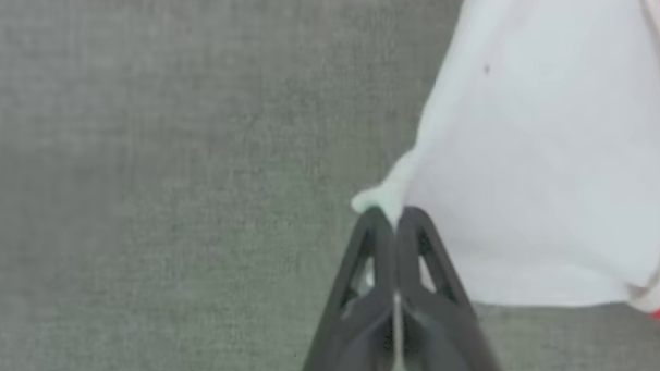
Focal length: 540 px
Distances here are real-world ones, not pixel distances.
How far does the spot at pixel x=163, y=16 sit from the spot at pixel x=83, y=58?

28mm.

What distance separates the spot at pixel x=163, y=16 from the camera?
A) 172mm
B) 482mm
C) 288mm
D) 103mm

A)

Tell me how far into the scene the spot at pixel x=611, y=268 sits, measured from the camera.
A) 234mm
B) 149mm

B)

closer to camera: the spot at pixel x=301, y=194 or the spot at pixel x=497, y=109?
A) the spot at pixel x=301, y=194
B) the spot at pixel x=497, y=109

B)

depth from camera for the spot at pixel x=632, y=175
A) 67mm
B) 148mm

B)

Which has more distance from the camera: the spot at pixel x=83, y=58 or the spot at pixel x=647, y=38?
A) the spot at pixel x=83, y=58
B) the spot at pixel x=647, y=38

A)

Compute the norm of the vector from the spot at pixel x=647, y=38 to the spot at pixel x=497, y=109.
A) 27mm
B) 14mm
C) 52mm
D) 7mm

C)

